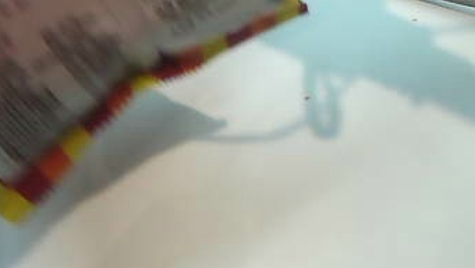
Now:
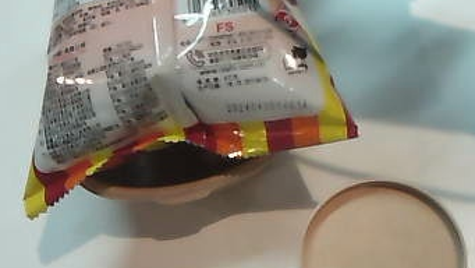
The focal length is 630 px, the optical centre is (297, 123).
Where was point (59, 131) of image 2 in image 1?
moved
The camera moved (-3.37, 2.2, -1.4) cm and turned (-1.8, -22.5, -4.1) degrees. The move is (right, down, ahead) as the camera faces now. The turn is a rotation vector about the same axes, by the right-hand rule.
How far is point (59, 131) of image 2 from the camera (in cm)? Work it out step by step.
In image 1: it moved, so can't triangulate
Estimated depth ~ 25.8 cm
